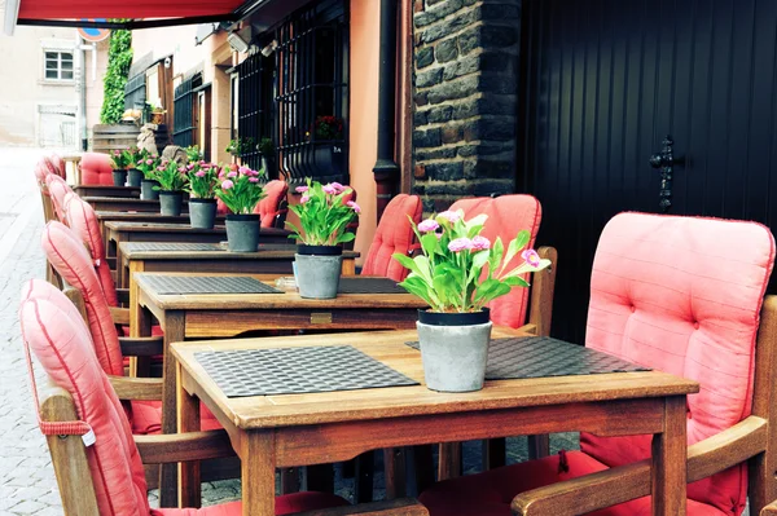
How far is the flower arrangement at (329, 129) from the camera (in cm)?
794.9
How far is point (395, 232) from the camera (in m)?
4.18
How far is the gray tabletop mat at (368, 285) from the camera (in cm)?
320.7
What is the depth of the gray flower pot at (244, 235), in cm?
407.8
